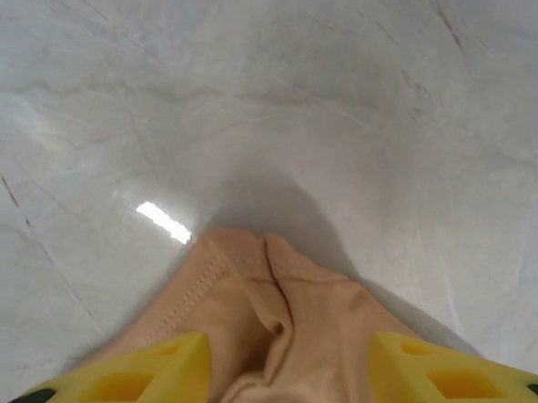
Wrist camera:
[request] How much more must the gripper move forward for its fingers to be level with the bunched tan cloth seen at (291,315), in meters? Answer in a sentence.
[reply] Looking down the gripper's axis, the fingertips are behind the bunched tan cloth seen at (291,315) by 0.015m.
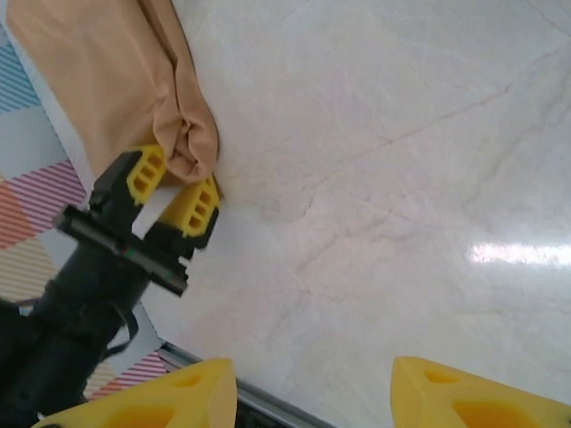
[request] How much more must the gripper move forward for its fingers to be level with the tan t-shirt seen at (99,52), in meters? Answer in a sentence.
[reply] Looking down the gripper's axis, the fingertips are behind the tan t-shirt seen at (99,52) by 0.263m.
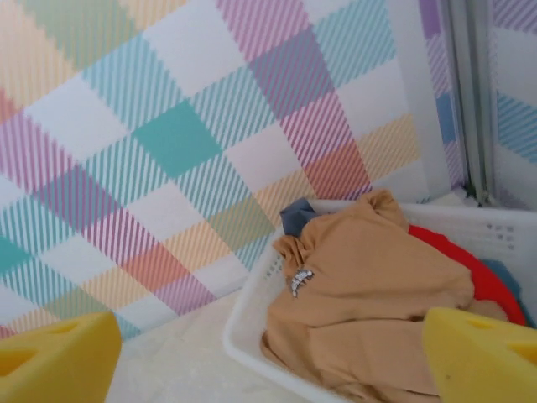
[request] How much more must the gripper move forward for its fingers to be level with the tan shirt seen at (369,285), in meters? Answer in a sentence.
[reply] Looking down the gripper's axis, the fingertips are behind the tan shirt seen at (369,285) by 0.214m.
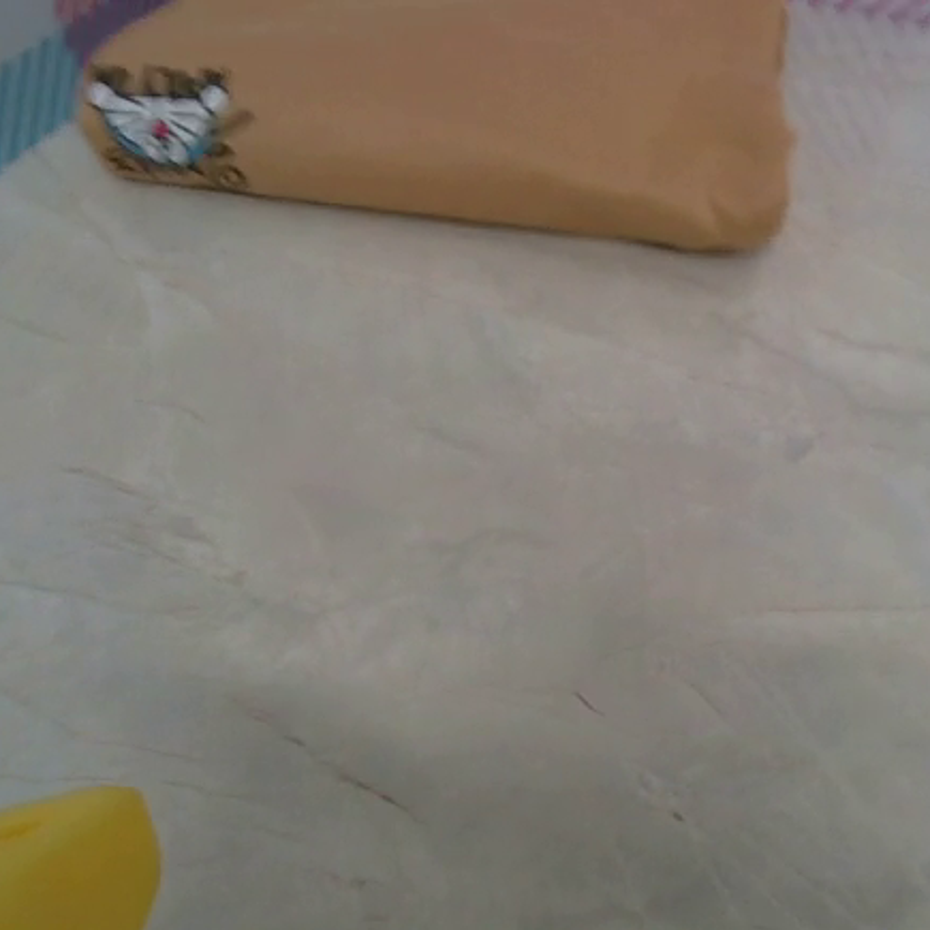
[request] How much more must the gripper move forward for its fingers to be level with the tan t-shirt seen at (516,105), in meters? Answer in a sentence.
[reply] Looking down the gripper's axis, the fingertips are behind the tan t-shirt seen at (516,105) by 0.206m.
